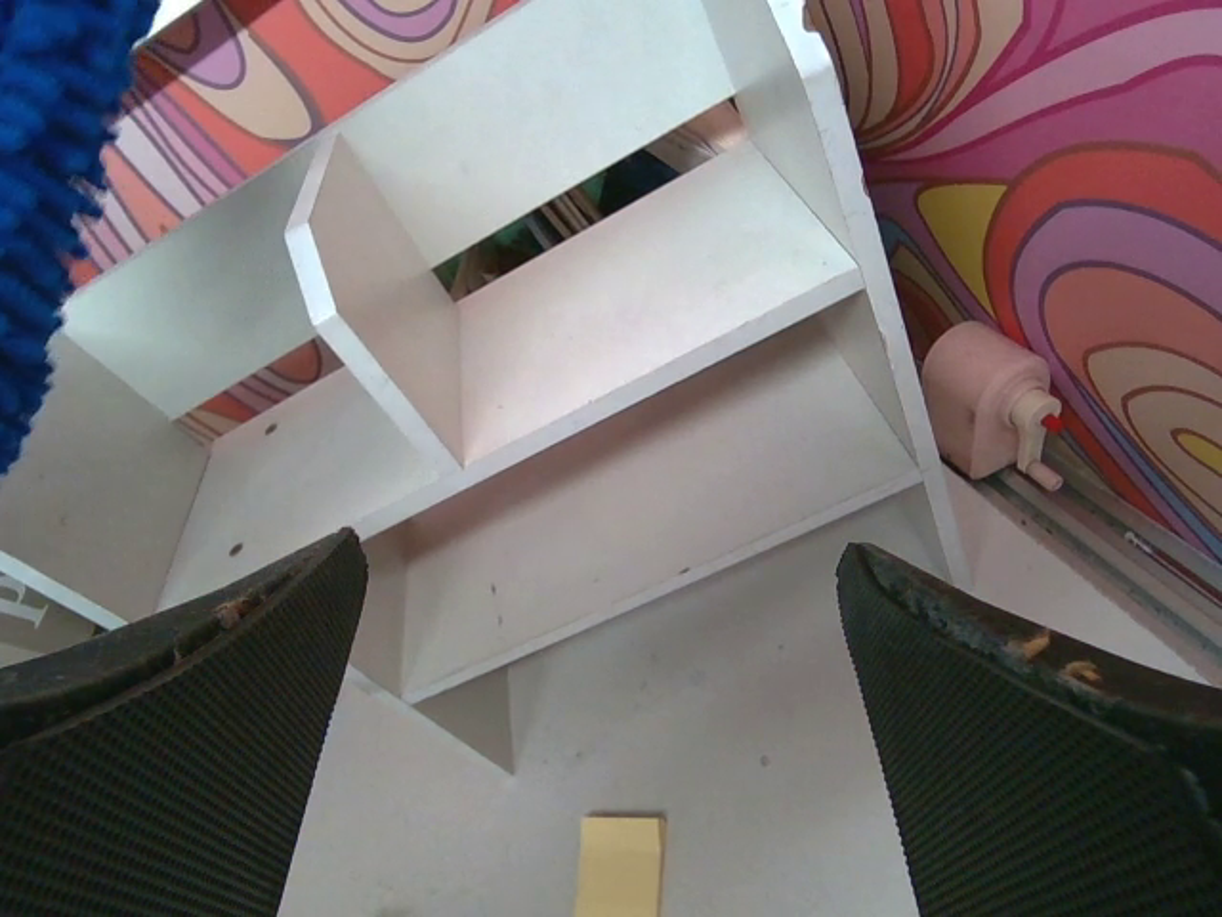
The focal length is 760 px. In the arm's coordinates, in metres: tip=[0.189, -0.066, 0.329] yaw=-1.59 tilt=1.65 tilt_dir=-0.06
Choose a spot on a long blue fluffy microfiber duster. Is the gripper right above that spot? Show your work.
Long blue fluffy microfiber duster: pixel (65, 48)
Where the gripper would land: below the image
Offset right in the image: about -0.131 m
Offset up in the image: about 0.165 m
Image right, in the arm's axes = (cos(yaw), sin(yaw)) = (cos(-1.59), sin(-1.59)) = (-0.019, -1.000)
Image up, in the arm's axes = (-sin(yaw), cos(yaw)) = (1.000, -0.019)
Move = offset right * image right + offset up * image up = -0.131 * (-0.019, -1.000) + 0.165 * (1.000, -0.019) = (0.167, 0.128) m
Target = tip + move = (0.189, -0.066) + (0.167, 0.128) = (0.356, 0.062) m
Length of the move = sqrt(0.167^2 + 0.128^2) = 0.210 m
Lined up (within 0.02 m)? 0.210 >= 0.02, so no
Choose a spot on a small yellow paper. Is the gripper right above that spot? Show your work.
Small yellow paper: pixel (621, 849)
Where the gripper would land: below the image
Offset right in the image: about -0.151 m
Offset up in the image: about 0.060 m
Image right, in the arm's axes = (cos(yaw), sin(yaw)) = (cos(-1.59), sin(-1.59)) = (-0.019, -1.000)
Image up, in the arm's axes = (-sin(yaw), cos(yaw)) = (1.000, -0.019)
Move = offset right * image right + offset up * image up = -0.151 * (-0.019, -1.000) + 0.060 * (1.000, -0.019) = (0.063, 0.150) m
Target = tip + move = (0.189, -0.066) + (0.063, 0.150) = (0.252, 0.084) m
Length of the move = sqrt(0.063^2 + 0.150^2) = 0.163 m
Lined up (within 0.02 m)? 0.163 >= 0.02, so no
